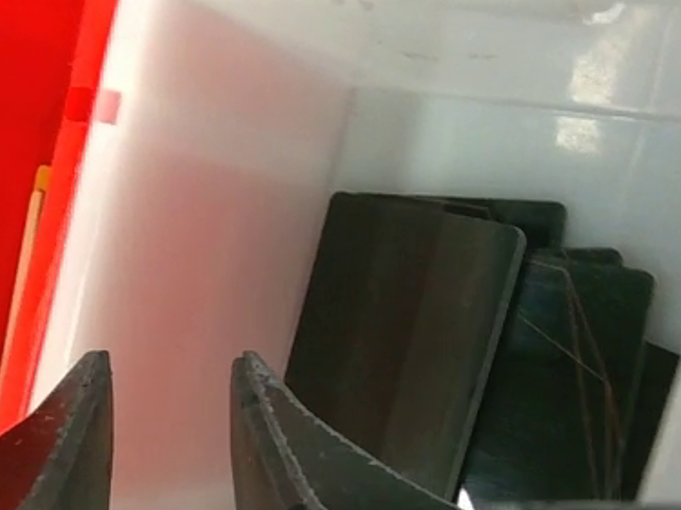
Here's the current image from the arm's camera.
Input: If I'm looking through this camera, how far away is the point at <80, 485>?
A. 8.8 cm B. 16.0 cm C. 4.8 cm D. 29.0 cm
Output: A. 8.8 cm
Input: How far from the camera would you say the point at <6, 88> is?
A. 14.5 cm B. 24.7 cm
Output: B. 24.7 cm
Input: checking depth order, the point at <431, 260> or the point at <66, 276> nearer the camera?
A. the point at <431, 260> B. the point at <66, 276>
Output: B. the point at <66, 276>
Input: Camera-to-point at <552, 398> range?
A. 17.7 cm B. 29.6 cm
Output: A. 17.7 cm
Input: How much is the distance from the point at <431, 260> to the point at <66, 276>?
A. 8.7 cm B. 3.2 cm C. 5.3 cm D. 14.2 cm
Output: A. 8.7 cm
